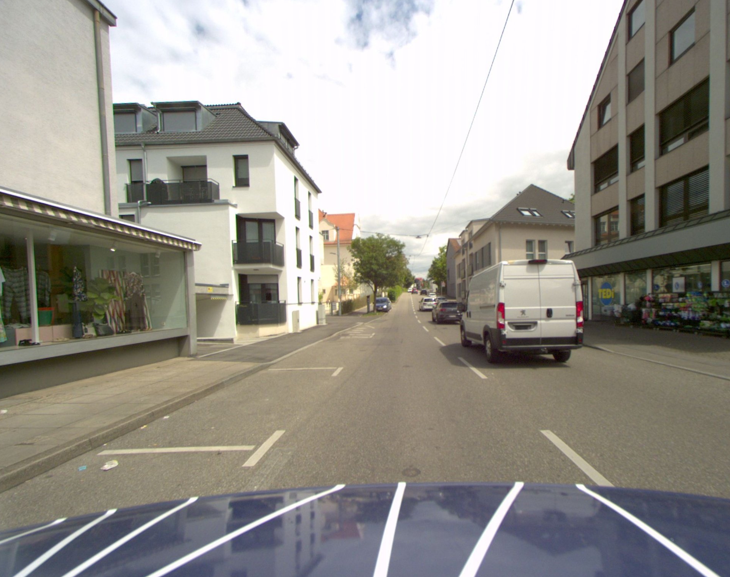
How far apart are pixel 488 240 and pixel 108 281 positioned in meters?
29.3

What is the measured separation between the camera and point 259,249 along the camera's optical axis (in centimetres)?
1920

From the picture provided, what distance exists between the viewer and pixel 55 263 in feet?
29.5

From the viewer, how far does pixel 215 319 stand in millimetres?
17613

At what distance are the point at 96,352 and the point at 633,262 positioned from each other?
17839mm

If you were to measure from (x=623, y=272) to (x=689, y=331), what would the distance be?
443cm

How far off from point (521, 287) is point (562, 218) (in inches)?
1139

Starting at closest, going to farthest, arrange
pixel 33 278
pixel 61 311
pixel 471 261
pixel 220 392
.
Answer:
pixel 220 392, pixel 33 278, pixel 61 311, pixel 471 261

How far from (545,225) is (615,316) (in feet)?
56.6

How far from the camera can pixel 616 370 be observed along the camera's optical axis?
7.54 metres

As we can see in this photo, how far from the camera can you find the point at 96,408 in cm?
595

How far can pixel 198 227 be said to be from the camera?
17728mm

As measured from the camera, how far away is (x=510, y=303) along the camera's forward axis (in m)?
6.84

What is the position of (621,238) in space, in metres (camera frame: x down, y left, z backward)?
(-2.43, -12.65, -15.87)

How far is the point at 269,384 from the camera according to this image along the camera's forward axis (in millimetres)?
7885

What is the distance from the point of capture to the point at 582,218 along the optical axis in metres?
19.8

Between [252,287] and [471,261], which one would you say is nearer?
[252,287]

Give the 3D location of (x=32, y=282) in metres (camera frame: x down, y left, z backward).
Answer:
(-0.07, 6.23, -7.37)

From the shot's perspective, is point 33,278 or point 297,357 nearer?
point 33,278

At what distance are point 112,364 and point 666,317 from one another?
58.3ft

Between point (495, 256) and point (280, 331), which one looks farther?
point (495, 256)

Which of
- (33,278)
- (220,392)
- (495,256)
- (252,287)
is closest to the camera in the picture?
(220,392)

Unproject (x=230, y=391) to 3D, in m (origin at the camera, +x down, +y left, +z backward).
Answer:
(2.16, 2.73, -7.48)
